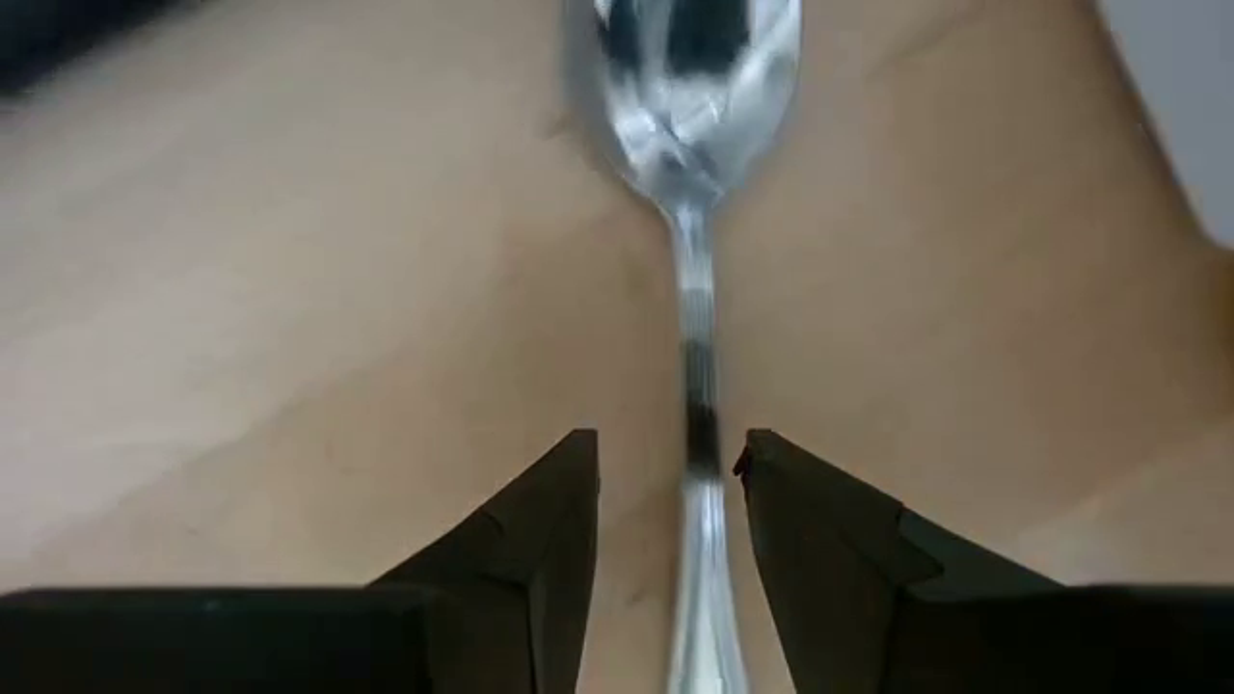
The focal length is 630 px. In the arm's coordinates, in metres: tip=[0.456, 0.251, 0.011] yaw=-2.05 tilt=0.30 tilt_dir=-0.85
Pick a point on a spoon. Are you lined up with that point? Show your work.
Spoon: pixel (679, 64)
Where the gripper would land: (669, 450)
Offset right in the picture ≈ 0.000 m
Offset up in the picture ≈ 0.068 m
Picture right, in the arm's axes = (cos(yaw), sin(yaw)) = (cos(-2.05), sin(-2.05)) = (-0.461, -0.887)
Picture up, in the arm's axes = (-sin(yaw), cos(yaw)) = (0.887, -0.461)
Move = offset right * picture right + offset up * picture up = 0.000 * (-0.461, -0.887) + 0.068 * (0.887, -0.461) = (0.060, -0.031) m
New position = tip + move = (0.456, 0.251) + (0.060, -0.031) = (0.516, 0.220) m
Length of the move = sqrt(0.060^2 + (-0.031)^2) = 0.068 m
Lined up (within 0.02 m)? 0.068 >= 0.02, so no
